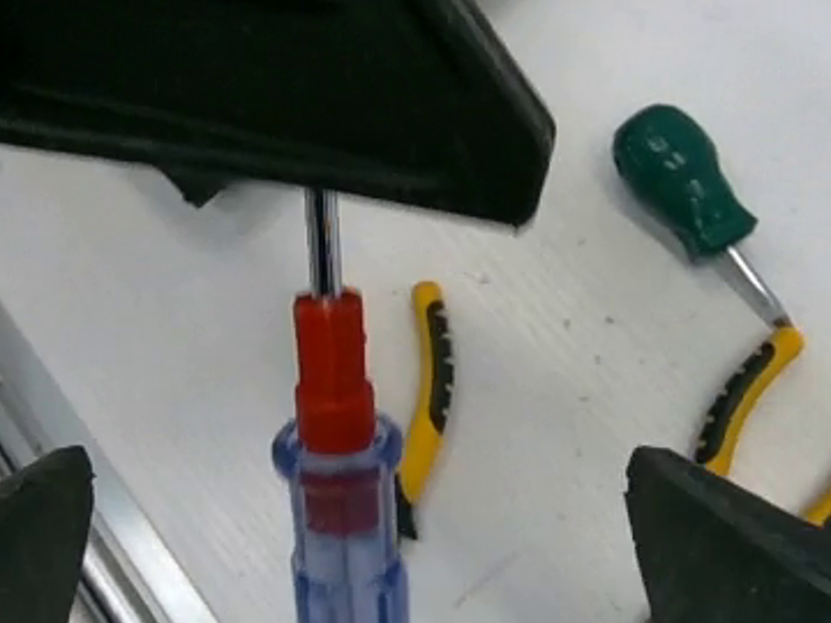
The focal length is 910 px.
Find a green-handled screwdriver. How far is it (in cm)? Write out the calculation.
Pixel: (665, 155)
Edge pixels: (635, 114), (785, 325)
Size in pixels = √((785 − 635)² + (325 − 114)²) = 259 px
Actual size ≈ 9.3 cm
Depth = focal length × actual size ÷ size in pixels = 910 × 9.3 ÷ 259 = 32.7 cm
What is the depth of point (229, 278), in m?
0.379
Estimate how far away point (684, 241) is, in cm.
33.0
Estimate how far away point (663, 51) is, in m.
0.366
